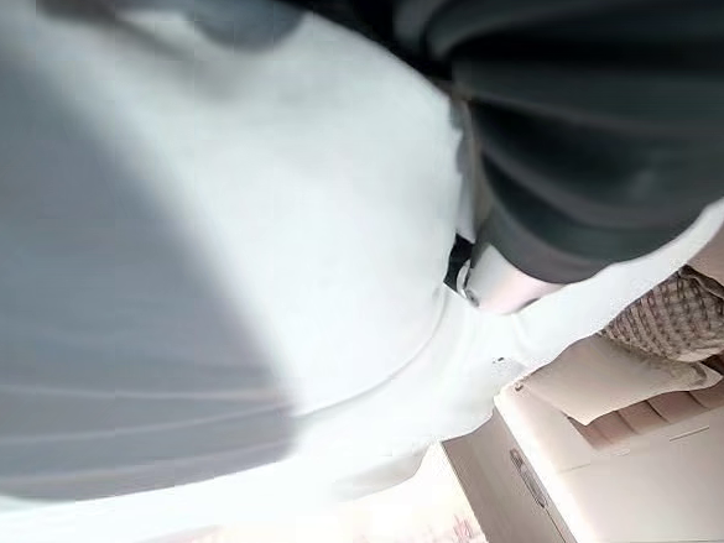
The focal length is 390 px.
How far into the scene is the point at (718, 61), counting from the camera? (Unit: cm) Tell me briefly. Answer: About 9.7 cm from the camera.
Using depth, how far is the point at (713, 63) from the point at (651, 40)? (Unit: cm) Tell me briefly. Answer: I'd say 1.6 cm.
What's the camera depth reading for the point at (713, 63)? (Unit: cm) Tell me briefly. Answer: Roughly 9.8 cm from the viewpoint.
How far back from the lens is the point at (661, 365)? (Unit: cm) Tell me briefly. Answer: The camera is 111.9 cm from the point at (661, 365).
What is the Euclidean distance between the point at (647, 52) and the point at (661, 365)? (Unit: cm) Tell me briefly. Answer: They're about 133.6 cm apart.
